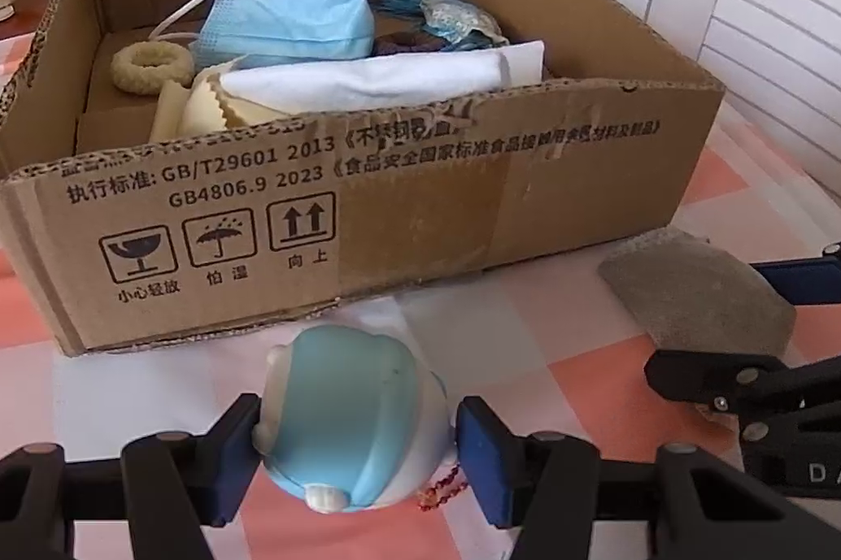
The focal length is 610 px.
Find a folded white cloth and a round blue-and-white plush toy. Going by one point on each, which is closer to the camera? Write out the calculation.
Folded white cloth: pixel (370, 85), depth: about 18.0 cm
Round blue-and-white plush toy: pixel (350, 427), depth: about 12.6 cm
Depths: 12.6 < 18.0
Closer: round blue-and-white plush toy
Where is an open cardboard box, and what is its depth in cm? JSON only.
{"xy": [451, 207], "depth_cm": 19.2}
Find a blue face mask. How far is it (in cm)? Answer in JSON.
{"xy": [289, 24], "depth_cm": 27.9}
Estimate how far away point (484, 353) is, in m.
0.20
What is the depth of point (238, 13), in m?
0.29
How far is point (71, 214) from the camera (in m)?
0.15
